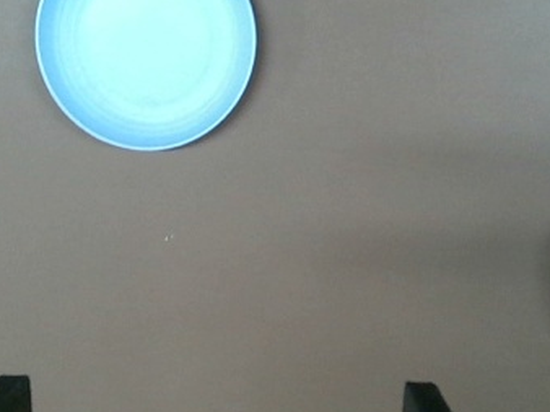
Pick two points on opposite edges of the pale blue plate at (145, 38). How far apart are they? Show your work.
Real size ≈ 20.2 cm
Opposite edges: (34, 37), (257, 37)
Apparent size = 257 - 34 = 223 px
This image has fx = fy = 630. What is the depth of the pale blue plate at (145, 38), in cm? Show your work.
Distance from the camera = focal length × real size / apparent size = 630 × 20.2 / 223 = 57.1 cm
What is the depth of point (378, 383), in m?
0.64
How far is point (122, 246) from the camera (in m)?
0.62
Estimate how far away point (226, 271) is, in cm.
62.6
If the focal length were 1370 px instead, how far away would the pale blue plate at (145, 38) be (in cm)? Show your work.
Distance from the camera = focal length × real size / apparent size = 1370 × 20.2 / 223 = 124.1 cm
